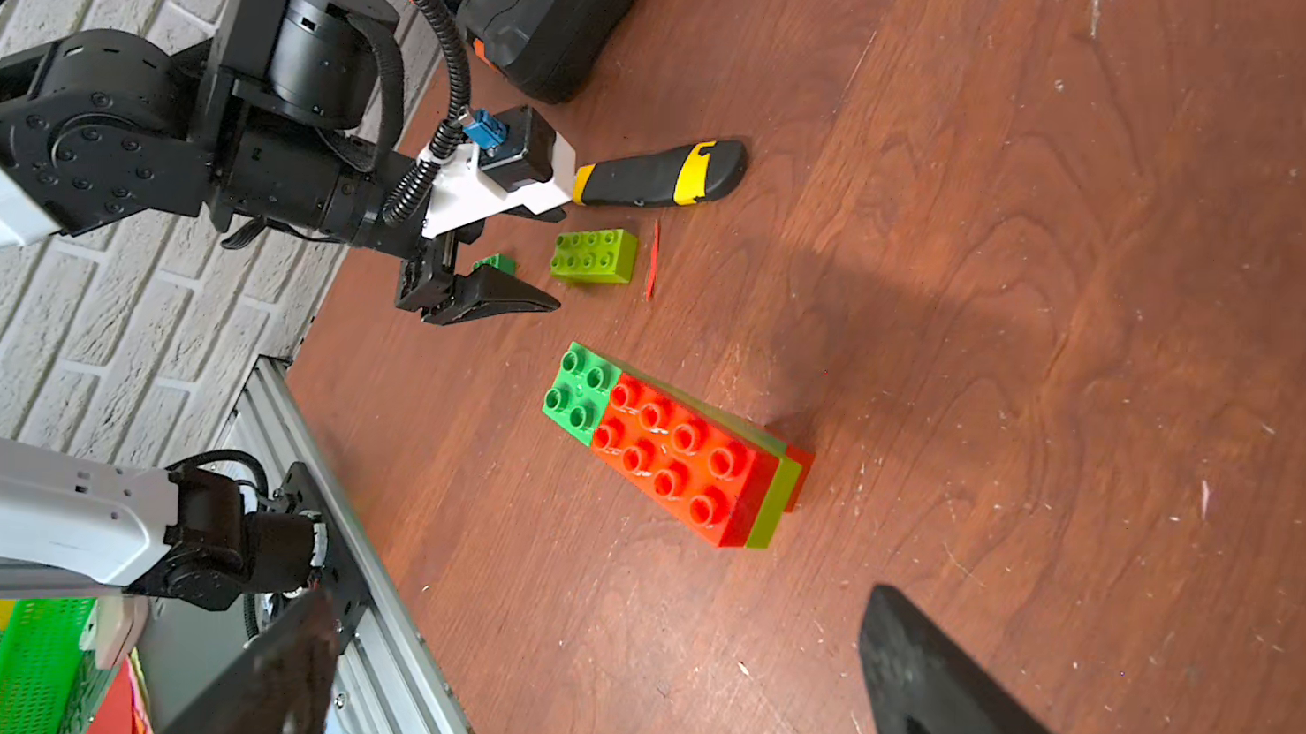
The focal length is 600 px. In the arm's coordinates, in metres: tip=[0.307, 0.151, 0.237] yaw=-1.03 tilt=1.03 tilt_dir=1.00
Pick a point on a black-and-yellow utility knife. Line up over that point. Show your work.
Black-and-yellow utility knife: pixel (659, 173)
Going straight down, the gripper lands at: (911, 587)
Error right in the picture ≈ -0.112 m
Error up in the picture ≈ 0.237 m
Picture right, in the arm's axes = (cos(yaw), sin(yaw)) = (cos(-1.03), sin(-1.03)) = (0.515, -0.857)
Picture up, in the arm's axes = (-sin(yaw), cos(yaw)) = (0.857, 0.515)
Move = error right × picture right + error up × picture up = -0.112 × (0.515, -0.857) + 0.237 × (0.857, 0.515) = (0.145, 0.218) m
Target = tip + move = (0.307, 0.151) + (0.145, 0.218) = (0.452, 0.369) m
Length of the move = √(0.145² + 0.218²) = 0.262 m
Lined up before the move (within 0.02 m)? 0.262 ≥ 0.02, so no
